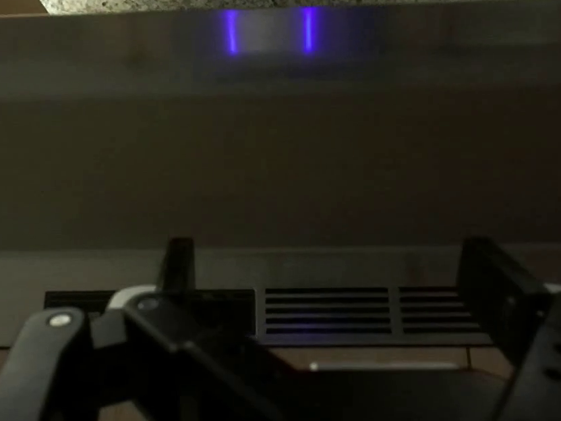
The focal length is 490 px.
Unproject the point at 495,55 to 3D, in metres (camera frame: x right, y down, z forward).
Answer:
(0.097, -0.070, 0.234)

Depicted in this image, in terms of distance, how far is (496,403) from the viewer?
8.8 centimetres

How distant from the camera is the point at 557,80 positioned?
0.781ft

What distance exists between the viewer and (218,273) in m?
0.336

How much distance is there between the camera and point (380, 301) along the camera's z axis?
33.5 centimetres

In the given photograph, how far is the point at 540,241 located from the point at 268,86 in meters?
0.225

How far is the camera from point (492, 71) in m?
0.235

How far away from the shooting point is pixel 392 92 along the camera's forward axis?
237mm

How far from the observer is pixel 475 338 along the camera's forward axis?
0.331m

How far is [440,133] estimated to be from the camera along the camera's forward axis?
0.259 meters

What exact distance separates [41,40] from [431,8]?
0.599 ft

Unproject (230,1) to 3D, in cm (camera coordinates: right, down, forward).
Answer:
(-7.6, -31.4, 73.5)

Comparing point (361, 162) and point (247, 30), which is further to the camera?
point (361, 162)

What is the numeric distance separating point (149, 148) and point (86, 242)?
11.1 cm

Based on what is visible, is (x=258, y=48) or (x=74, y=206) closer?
(x=258, y=48)

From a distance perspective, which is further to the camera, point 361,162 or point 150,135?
point 361,162

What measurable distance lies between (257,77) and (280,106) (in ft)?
0.060

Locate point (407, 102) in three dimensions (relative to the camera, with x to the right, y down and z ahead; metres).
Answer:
(0.060, -0.051, 0.242)

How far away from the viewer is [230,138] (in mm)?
254

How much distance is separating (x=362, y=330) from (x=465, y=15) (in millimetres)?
195

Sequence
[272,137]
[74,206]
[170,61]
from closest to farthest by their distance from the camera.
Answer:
[170,61] → [272,137] → [74,206]

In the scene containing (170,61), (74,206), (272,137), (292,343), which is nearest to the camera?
(170,61)

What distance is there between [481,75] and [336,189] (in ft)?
0.311
